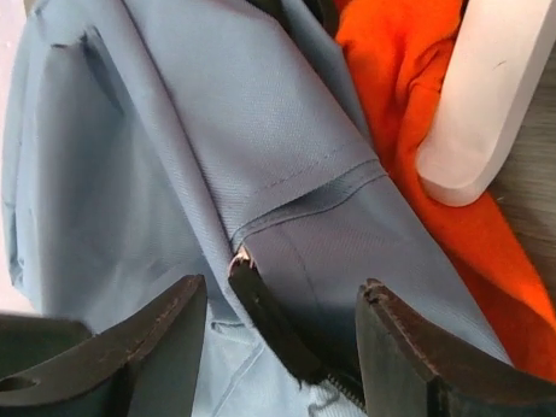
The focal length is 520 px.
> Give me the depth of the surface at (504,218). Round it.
Around 0.22m.
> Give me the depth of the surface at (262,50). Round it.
Around 0.20m.
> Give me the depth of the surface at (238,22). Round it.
Around 0.21m.
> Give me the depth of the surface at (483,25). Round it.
Around 0.19m.
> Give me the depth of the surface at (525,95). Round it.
Around 0.19m.
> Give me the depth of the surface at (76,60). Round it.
Around 0.25m.
